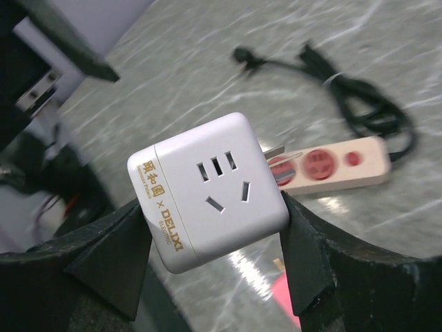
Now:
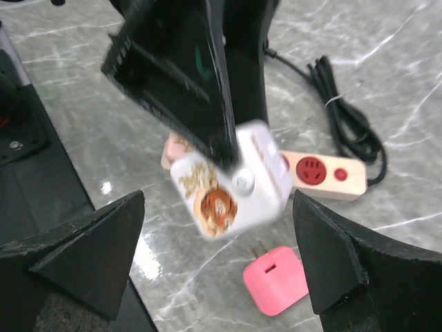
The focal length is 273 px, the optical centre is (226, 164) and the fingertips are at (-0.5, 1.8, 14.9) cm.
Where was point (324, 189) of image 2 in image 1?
[338, 180]
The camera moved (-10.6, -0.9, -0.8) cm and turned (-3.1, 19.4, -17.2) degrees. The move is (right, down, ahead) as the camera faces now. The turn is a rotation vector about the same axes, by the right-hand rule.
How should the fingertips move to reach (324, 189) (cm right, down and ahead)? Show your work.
In image 1: (338, 180)
Lens distortion: small
Without the rotation = (338, 180) rotated by (3.1, -19.4, 17.2) degrees = (234, 181)
Parallax in x = 234 − 324 = -90 px
Pixels from centre = 234 − 226 = 8 px
Depth = (focal length × move right − pixels from centre × move ahead) ÷ parallax = (273 × (-10.6) − 8 × (-0.8)) ÷ (-90) = (-2893.8 − (-6.4)) ÷ (-90) = -2887.4 ÷ (-90) = 32.1 cm
Right of the camera = (x − centre x) × depth ÷ focal length = (324 − 226) × 32.1 ÷ 273 = 11.5 cm
Down from the camera = (y − centre y) × depth ÷ focal length = (189 − 164) × 32.1 ÷ 273 = 2.9 cm
Offset = (right, down, depth) − fingertips = (11.5, 2.9, 32.1) − (-0.5, 1.8, 14.9) = (12.0, 1.1, 17.2) cm
Between the fingers? no
